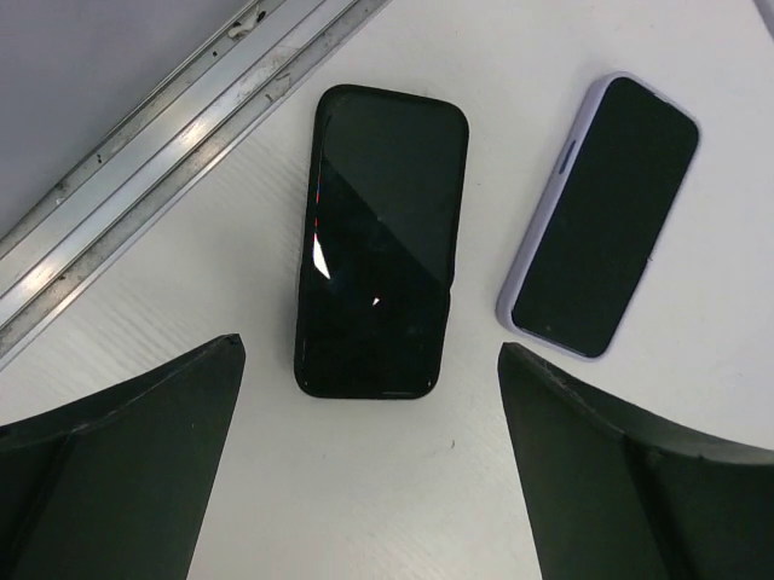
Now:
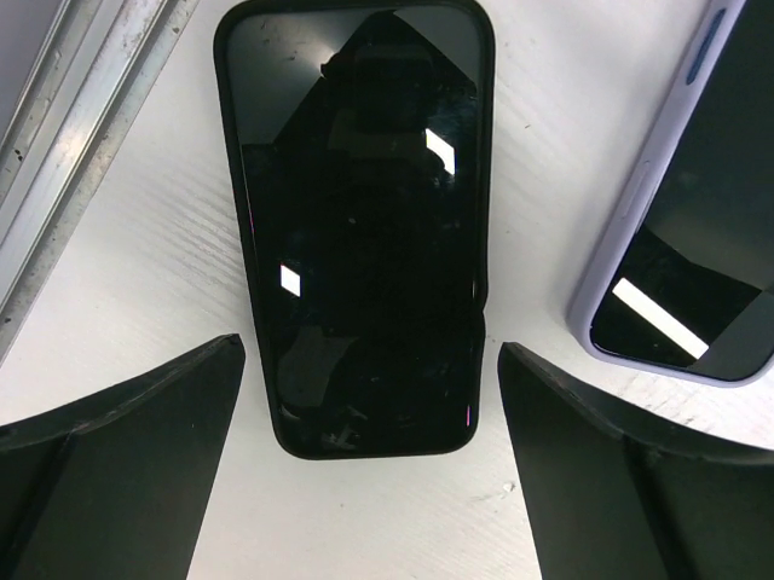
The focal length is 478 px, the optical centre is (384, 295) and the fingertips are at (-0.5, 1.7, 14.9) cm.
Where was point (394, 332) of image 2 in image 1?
[392, 301]
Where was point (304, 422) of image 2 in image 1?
[318, 365]
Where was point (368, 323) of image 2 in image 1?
[375, 294]
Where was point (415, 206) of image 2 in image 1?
[417, 217]
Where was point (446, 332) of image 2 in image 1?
[426, 302]
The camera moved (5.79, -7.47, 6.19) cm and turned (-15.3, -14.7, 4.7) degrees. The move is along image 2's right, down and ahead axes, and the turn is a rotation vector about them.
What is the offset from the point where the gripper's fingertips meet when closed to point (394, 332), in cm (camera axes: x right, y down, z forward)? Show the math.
Same point in image 1: (392, 301)
Lens distortion: small
With the camera's turn undone = (392, 301) rotated by (15.3, 14.7, -4.7) degrees = (516, 162)
Parallax in y = 162 − 332 = -170 px
Pixels from centre = 162 − 295 = -133 px
Depth = (focal length × move down − pixels from centre × move ahead) / parallax = (478 × (-7.47) − (-133) × 6.19) / (-170) = (-3570.66 − (-823.27)) / (-170) = -2747.39 / (-170) = 16.2 cm
Right of the camera = (x − centre x) × depth / focal length = (394 − 384) × 16.2 / 478 = 0.3 cm
Down from the camera = (y − centre y) × depth / focal length = (332 − 295) × 16.2 / 478 = 1.3 cm
From the fingertips = (right, down, depth) − fingertips = (0.3, 1.3, 16.2) − (-0.5, 1.7, 14.9) = (0.8, -0.4, 1.3) cm
Between the fingers? maybe
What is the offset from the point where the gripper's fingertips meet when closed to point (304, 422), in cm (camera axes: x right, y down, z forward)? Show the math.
Same point in image 1: (318, 365)
Lens distortion: small
With the camera's turn undone = (318, 365) rotated by (15.3, 14.7, -4.7) degrees = (443, 236)
Parallax in y = 236 − 422 = -186 px
Pixels from centre = 236 − 295 = -59 px
Depth = (focal length × move down − pixels from centre × move ahead) / parallax = (478 × (-7.47) − (-59) × 6.19) / (-186) = (-3570.66 − (-365.21)) / (-186) = -3205.45 / (-186) = 17.2 cm
Right of the camera = (x − centre x) × depth / focal length = (304 − 384) × 17.2 / 478 = -2.9 cm
Down from the camera = (y − centre y) × depth / focal length = (422 − 295) × 17.2 / 478 = 4.6 cm
From the fingertips = (right, down, depth) − fingertips = (-2.9, 4.6, 17.2) − (-0.5, 1.7, 14.9) = (-2.4, 2.9, 2.3) cm
Between the fingers? no
